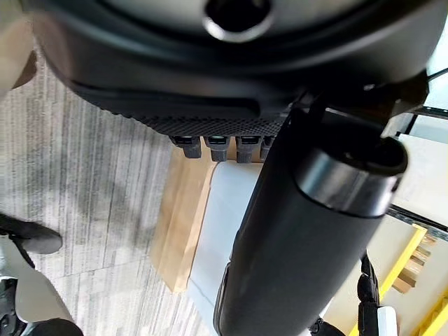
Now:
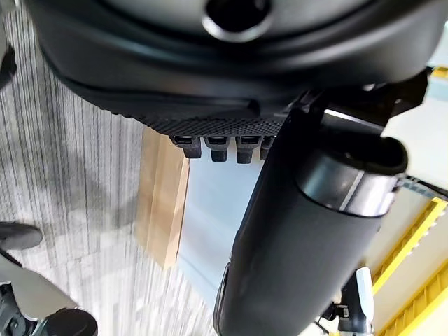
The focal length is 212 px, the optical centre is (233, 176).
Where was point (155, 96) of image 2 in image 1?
on the gripper
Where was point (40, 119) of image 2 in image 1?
[82, 133]
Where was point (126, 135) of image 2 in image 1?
[155, 156]
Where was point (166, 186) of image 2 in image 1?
[185, 206]
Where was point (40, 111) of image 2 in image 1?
[84, 127]
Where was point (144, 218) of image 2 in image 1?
[161, 238]
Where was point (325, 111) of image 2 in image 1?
on the gripper
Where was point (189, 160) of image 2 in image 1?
[210, 181]
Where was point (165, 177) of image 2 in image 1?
[185, 197]
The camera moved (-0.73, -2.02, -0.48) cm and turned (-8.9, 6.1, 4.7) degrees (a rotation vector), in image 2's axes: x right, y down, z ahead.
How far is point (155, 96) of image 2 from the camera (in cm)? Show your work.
Same point in image 1: it moves with the camera, so can't triangulate
Depth by eye ~ 5.2 cm
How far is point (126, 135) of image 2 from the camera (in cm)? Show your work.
Same point in image 1: (155, 156)
Lens distortion: small
With the camera's turn undone = (155, 156) rotated by (8.9, -6.1, -4.7) degrees = (123, 128)
Disparity in y = 128 - 135 = -7 px, too small to triangulate
Depth by eye ~ 53.2 cm
